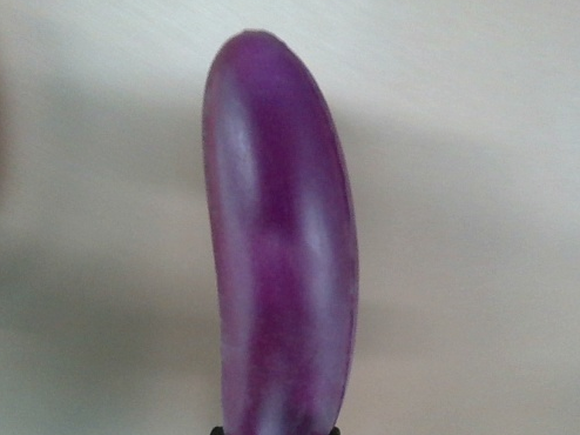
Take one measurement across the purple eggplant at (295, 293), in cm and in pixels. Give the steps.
Physical span ≈ 3.7 cm
Edge pixels: (219, 296), (357, 292)
Apparent span = √((357 − 219)² + (296 − 292)²) = 138 px
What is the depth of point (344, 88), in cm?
19.9
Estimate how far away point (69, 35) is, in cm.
17.9
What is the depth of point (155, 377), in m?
0.25
